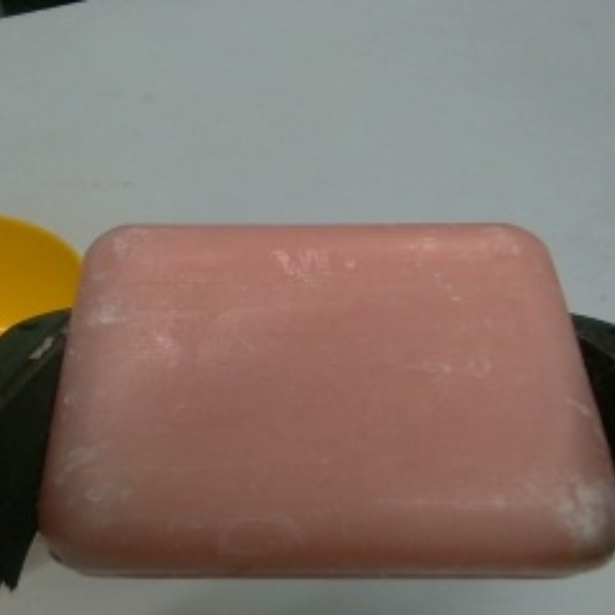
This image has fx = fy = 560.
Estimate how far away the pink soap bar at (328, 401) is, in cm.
6.8
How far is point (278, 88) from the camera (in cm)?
31.2
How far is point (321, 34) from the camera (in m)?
0.351
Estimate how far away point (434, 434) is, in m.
0.064
